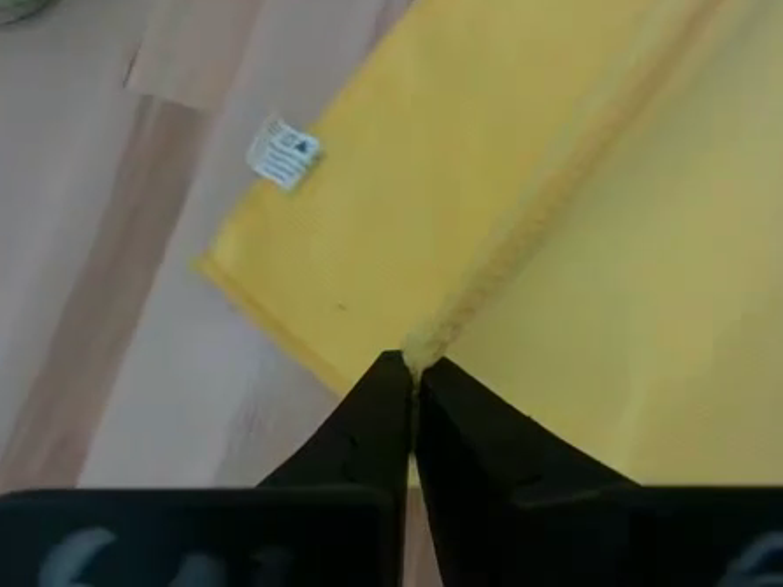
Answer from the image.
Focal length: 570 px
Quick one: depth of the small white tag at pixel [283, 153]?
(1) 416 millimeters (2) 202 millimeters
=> 2
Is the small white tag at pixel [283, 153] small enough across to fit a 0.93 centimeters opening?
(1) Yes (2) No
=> 2
